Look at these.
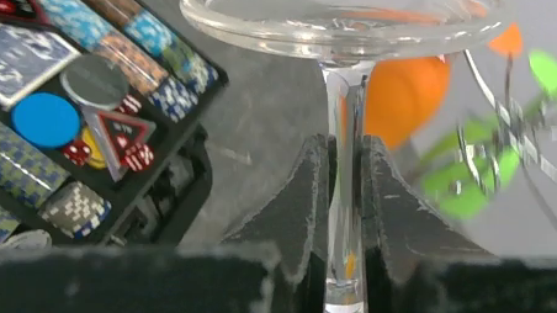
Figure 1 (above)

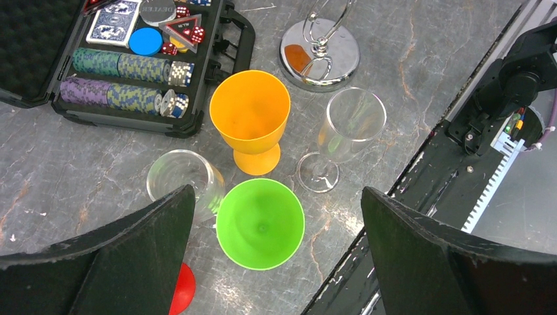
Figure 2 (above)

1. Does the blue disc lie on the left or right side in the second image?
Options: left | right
left
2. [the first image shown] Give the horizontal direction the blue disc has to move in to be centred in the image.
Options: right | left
right
